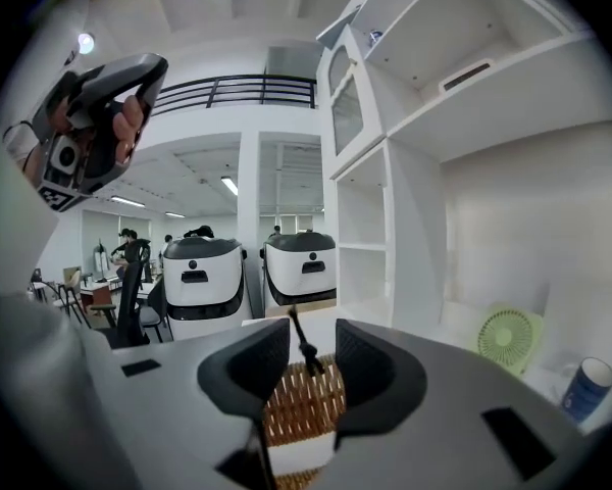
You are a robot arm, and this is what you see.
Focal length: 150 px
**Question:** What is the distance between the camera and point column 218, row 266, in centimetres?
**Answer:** 87.0

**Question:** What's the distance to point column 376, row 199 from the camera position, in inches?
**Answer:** 22.5

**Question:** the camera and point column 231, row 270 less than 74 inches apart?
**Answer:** Yes.

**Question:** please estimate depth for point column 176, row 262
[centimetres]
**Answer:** 76.8

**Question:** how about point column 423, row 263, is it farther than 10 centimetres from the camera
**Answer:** Yes.

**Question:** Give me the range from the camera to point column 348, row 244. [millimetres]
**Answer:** 487

